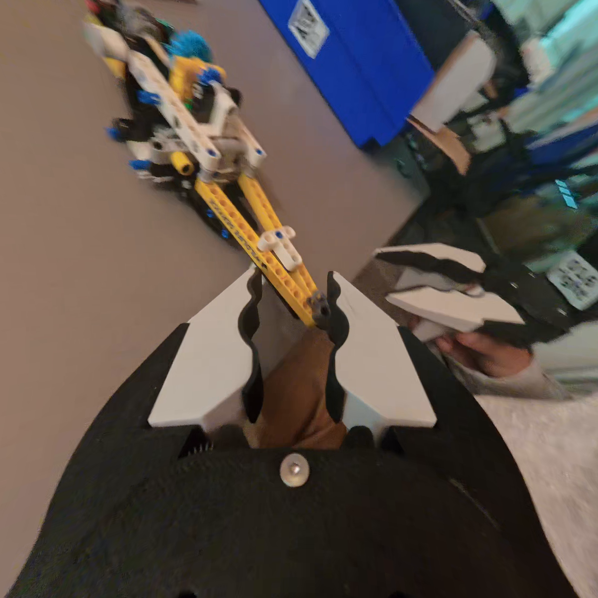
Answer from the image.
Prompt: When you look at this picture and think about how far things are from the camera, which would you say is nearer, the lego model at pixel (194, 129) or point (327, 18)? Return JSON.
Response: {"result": "lego model at pixel (194, 129)"}

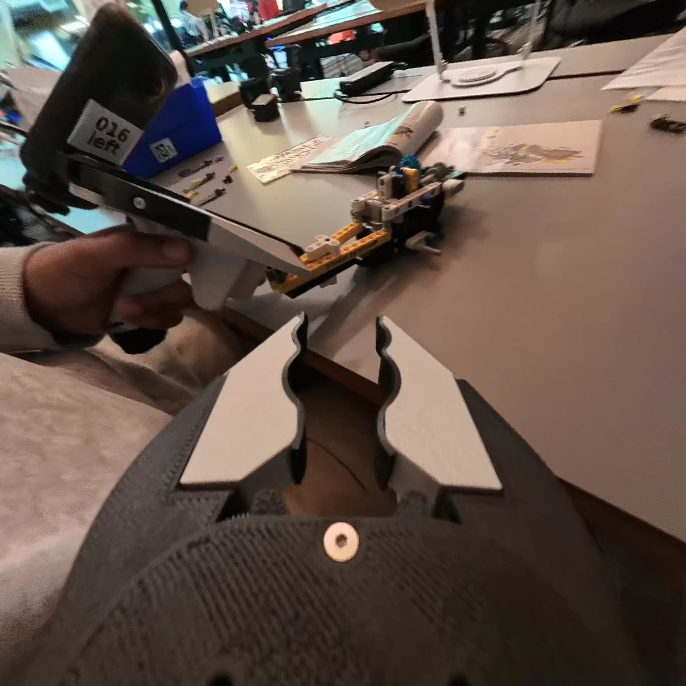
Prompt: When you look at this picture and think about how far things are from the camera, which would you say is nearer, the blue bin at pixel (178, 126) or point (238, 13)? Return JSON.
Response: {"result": "blue bin at pixel (178, 126)"}

